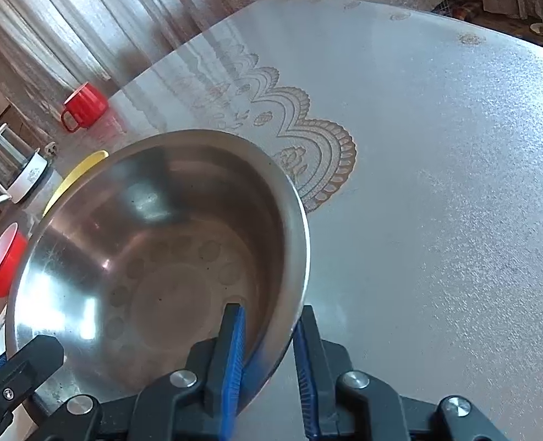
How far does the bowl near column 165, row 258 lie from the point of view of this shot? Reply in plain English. That's 19.3 centimeters.
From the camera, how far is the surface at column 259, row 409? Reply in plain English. Depth: 14.6 centimeters.
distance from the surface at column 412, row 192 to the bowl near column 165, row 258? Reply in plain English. 14.9 centimeters
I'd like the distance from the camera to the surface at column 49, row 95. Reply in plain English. 156.5 centimeters or so.
